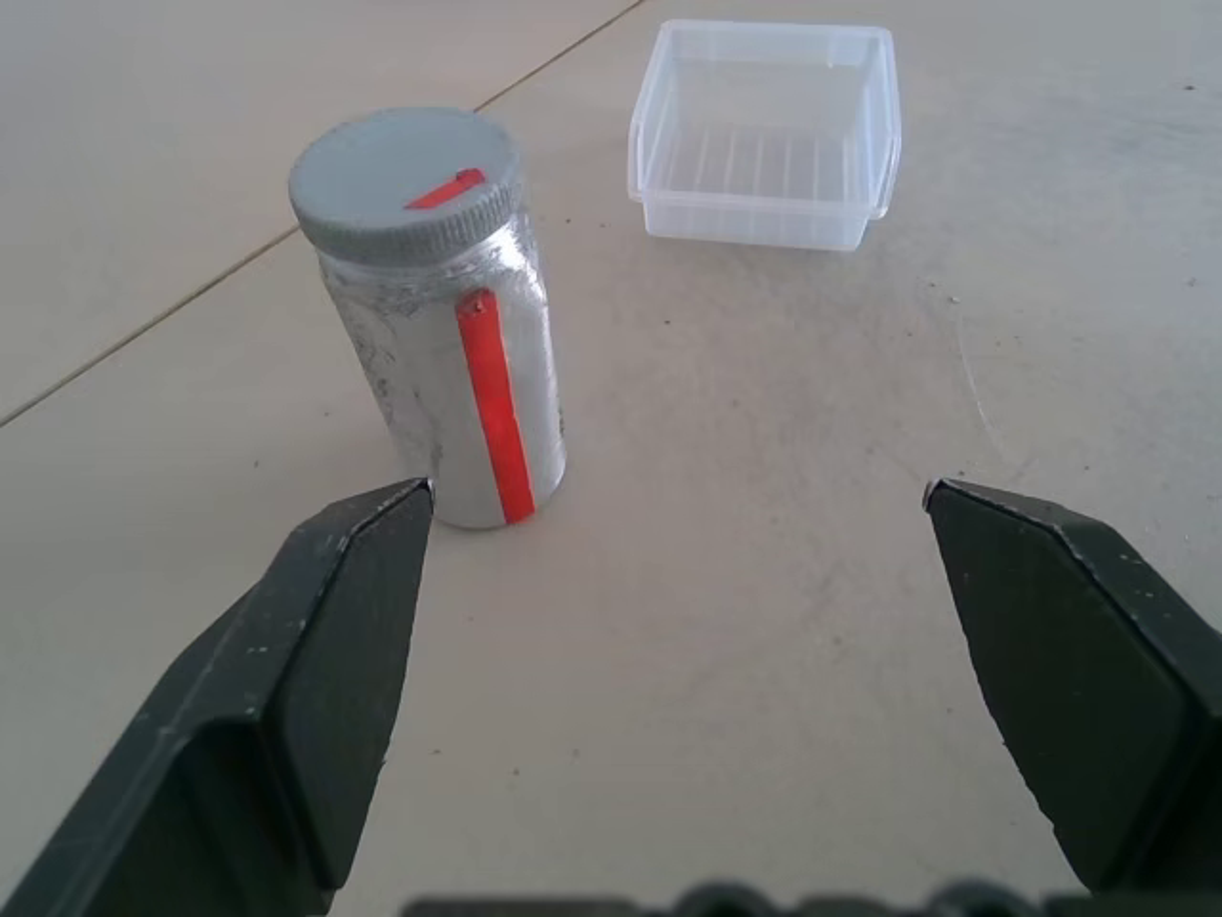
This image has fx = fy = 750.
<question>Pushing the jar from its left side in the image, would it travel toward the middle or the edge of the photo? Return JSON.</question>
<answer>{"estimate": "the middle"}</answer>
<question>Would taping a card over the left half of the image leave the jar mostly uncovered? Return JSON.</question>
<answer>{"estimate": "no"}</answer>
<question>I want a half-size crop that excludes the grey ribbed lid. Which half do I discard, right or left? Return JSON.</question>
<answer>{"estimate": "left"}</answer>
